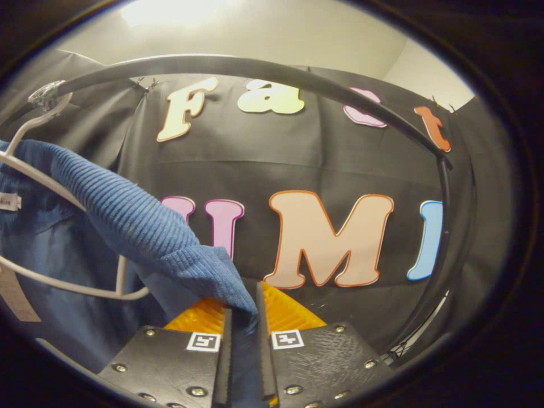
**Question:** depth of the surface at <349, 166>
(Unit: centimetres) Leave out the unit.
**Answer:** 48.2

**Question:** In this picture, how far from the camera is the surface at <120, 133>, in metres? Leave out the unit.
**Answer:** 0.559

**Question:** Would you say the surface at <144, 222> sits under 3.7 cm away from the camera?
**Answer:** No

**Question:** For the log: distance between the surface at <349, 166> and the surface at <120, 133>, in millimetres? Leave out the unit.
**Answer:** 959

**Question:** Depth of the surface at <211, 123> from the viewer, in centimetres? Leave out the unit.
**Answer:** 55.0

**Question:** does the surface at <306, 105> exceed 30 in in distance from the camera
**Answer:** No

